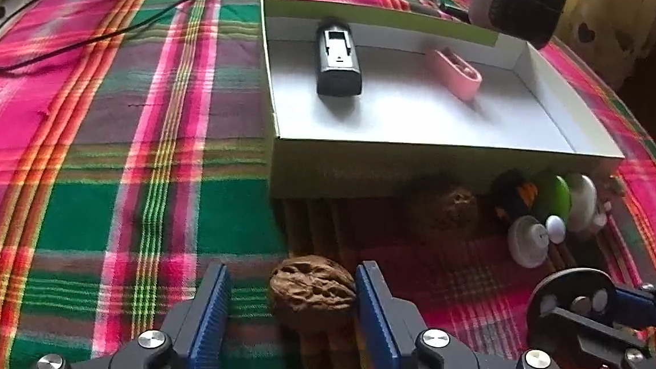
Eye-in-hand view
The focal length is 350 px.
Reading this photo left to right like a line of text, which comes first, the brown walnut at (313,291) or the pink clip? the brown walnut
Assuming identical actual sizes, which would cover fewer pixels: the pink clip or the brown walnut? the pink clip
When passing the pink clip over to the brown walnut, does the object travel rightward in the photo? no
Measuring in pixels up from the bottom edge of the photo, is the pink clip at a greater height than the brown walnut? yes
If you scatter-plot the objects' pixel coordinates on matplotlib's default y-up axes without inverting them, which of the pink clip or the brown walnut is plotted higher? the brown walnut
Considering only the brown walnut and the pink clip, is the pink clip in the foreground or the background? the background
